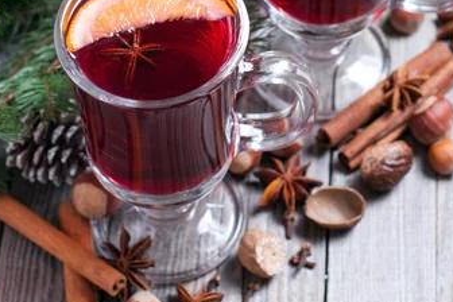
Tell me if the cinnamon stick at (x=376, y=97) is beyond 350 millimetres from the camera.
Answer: yes
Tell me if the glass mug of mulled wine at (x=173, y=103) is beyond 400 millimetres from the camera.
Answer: yes
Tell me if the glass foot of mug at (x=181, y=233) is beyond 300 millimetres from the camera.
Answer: yes
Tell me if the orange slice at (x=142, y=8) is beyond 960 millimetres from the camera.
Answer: no
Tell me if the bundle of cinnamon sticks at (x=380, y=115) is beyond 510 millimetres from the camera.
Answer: yes
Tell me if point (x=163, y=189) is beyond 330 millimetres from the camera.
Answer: yes
